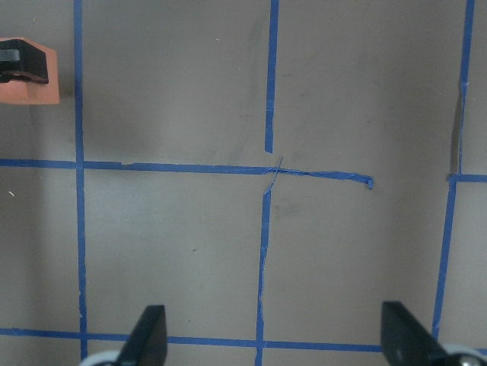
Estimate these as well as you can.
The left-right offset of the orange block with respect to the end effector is 10.4 in to the left.
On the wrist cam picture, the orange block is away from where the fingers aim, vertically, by 5.3 in up.
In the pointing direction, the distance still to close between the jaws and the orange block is 9.3 in.
